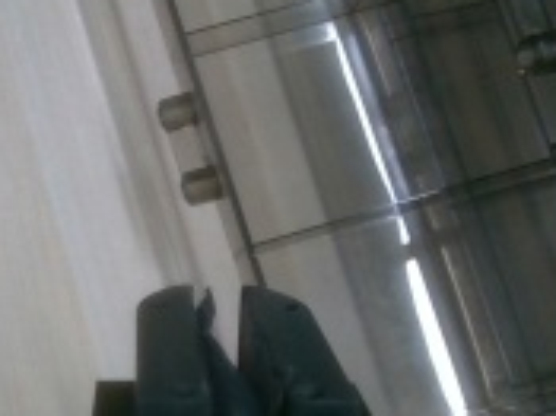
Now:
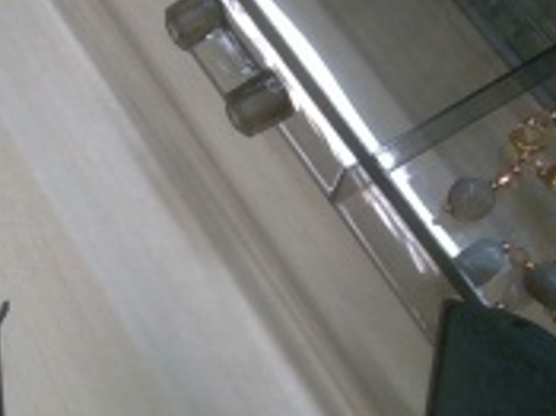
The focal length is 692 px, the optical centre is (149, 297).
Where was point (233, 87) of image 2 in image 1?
[188, 169]
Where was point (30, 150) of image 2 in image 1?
[44, 152]
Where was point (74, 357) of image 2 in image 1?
[41, 310]
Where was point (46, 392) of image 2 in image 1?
[16, 329]
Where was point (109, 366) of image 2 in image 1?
[63, 322]
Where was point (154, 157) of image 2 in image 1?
[131, 180]
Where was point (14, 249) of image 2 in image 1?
[17, 223]
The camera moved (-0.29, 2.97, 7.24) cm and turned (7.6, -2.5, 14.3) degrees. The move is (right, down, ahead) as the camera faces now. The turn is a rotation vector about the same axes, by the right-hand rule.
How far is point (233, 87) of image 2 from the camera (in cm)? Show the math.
In image 1: (188, 169)
Lens distortion: small
Without the rotation = (188, 169) rotated by (-7.6, 2.5, -14.3) degrees = (196, 252)
Shift in y = 252 − 87 = 165 px
Pixels from centre = 252 − 297 = -45 px
Depth = (focal length × move down − pixels from centre × move ahead) ÷ shift = (692 × 2.97 − (-45) × 7.24) ÷ 165 = (2055.24 − (-325.8)) ÷ 165 = 2381.04 ÷ 165 = 14.4 cm
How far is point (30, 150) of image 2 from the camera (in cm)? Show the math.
In image 1: (44, 152)
Lens distortion: small
Without the rotation = (44, 152) rotated by (-7.6, 2.5, -14.3) degrees = (55, 271)
Shift in y = 271 − 150 = 121 px
Pixels from centre = 271 − 297 = -26 px
Depth = (focal length × move down − pixels from centre × move ahead) ÷ shift = (692 × 2.97 − (-26) × 7.24) ÷ 121 = (2055.24 − (-188.24)) ÷ 121 = 2243.48 ÷ 121 = 18.5 cm
